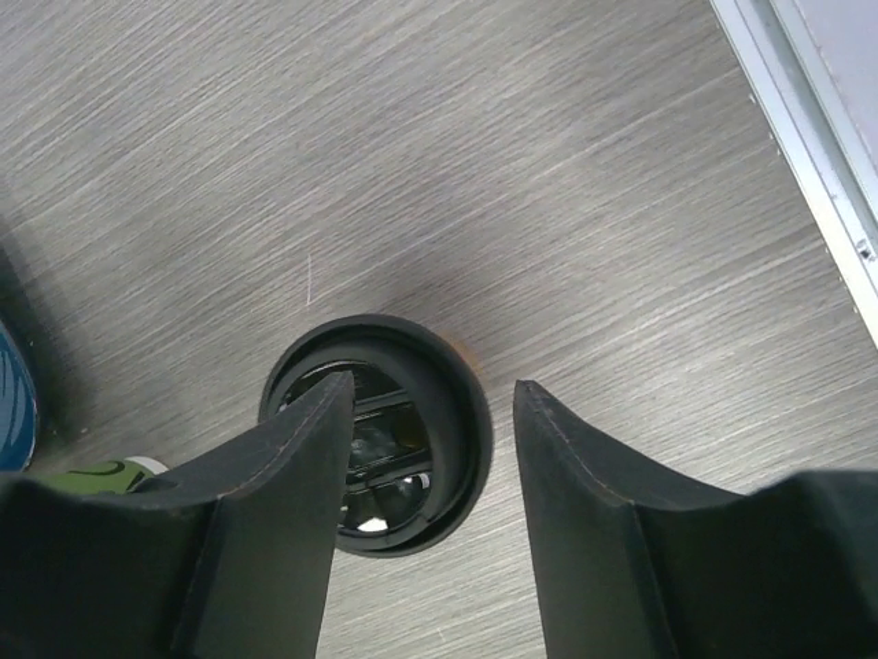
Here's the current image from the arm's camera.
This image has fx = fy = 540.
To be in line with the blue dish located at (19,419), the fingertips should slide 25cm left.
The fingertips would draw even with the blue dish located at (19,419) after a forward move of 8cm.
